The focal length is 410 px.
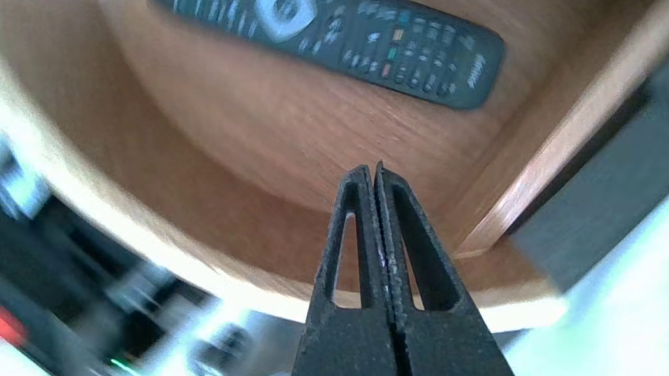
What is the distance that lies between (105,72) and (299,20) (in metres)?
0.117

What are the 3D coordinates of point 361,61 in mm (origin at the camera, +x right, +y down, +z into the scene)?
(16, -75, 244)

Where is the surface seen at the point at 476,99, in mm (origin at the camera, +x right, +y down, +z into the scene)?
(85, -53, 247)

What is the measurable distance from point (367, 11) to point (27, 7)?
0.574 feet

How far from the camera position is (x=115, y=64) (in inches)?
9.77

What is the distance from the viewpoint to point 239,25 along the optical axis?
248 mm

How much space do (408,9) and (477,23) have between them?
42 mm

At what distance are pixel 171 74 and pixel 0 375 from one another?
0.680 ft

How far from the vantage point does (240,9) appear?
0.246 metres

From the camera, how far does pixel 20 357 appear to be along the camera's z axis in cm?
24.4

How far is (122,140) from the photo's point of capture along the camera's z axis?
21.6cm

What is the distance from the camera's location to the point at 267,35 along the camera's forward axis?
24.8 centimetres

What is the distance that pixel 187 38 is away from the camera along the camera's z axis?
0.842 feet

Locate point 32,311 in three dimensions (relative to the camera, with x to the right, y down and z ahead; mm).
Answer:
(-203, 84, 272)

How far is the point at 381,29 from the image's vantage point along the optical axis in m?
0.240

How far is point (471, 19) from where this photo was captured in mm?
243
